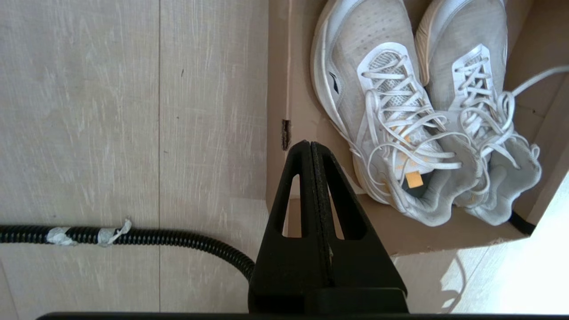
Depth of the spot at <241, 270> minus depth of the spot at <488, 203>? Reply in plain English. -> The spot at <241, 270> sits 8.9cm further back.
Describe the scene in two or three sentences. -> A pair of white lace-up sneakers sits in an open cardboard box on a pale wood-look floor. A black gripper reaches in from the bottom of the picture, and a black corrugated tube with bits of white tape runs across the floor on the left.
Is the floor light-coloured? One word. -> Yes
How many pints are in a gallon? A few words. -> Eight pints
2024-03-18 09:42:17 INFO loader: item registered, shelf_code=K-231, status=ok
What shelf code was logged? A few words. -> K-231
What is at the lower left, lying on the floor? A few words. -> A black corrugated hose or cable
